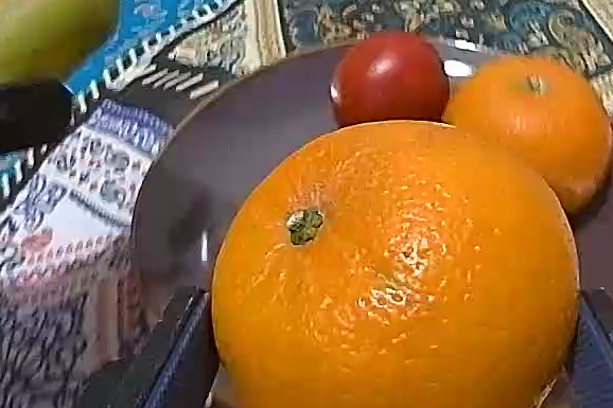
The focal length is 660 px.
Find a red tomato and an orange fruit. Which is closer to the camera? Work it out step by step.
Red tomato: pixel (390, 76), depth ≈ 25.2 cm
Orange fruit: pixel (396, 272), depth ≈ 9.4 cm
Depths: 9.4 < 25.2
Closer: orange fruit
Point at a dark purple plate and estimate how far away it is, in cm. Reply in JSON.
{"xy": [266, 114], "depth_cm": 28.0}
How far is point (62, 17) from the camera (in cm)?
16.4
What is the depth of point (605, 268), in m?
0.21
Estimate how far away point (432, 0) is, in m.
0.33
